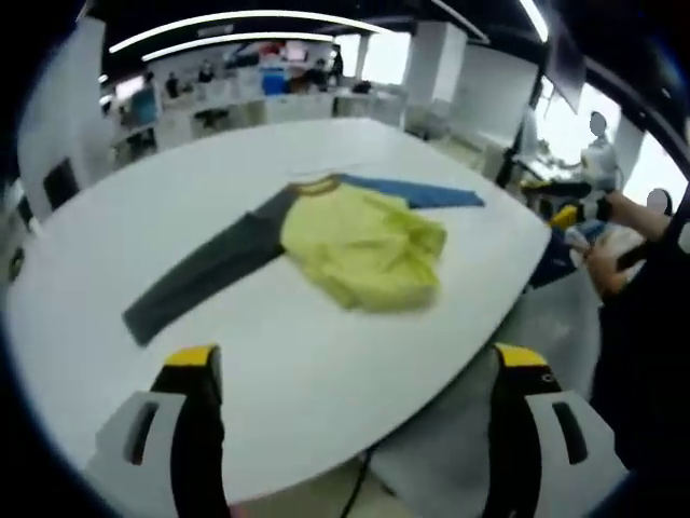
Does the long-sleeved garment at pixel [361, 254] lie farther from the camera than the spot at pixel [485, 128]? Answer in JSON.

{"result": false}

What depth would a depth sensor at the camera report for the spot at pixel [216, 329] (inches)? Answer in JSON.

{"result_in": 10.4}

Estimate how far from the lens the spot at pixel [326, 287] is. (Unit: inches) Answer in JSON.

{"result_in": 13.4}

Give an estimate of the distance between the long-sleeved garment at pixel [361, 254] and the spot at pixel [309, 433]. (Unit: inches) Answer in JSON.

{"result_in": 11.5}

